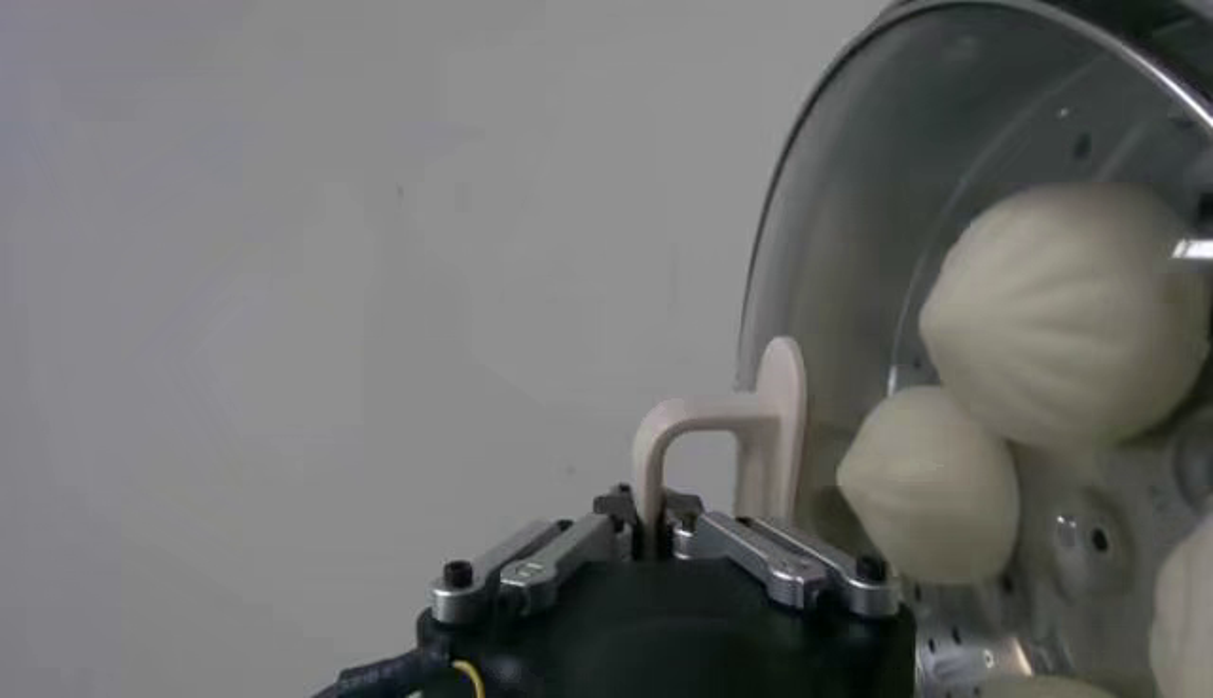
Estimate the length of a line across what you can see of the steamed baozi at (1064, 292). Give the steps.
Physical size ≈ 7.5 cm
Edge pixels: (1064, 184), (1064, 444)
Apparent size = 444 − 184 = 260 px
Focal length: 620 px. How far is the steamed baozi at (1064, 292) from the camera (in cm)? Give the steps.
Distance = focal length × physical size / apparent size = 620 × 7.5 / 260 = 17.9 cm
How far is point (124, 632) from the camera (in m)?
0.551
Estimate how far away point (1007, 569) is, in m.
0.227
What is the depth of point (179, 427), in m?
0.521
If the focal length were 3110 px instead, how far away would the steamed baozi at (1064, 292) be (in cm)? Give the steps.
Distance = focal length × physical size / apparent size = 3110 × 7.5 / 260 = 89.7 cm
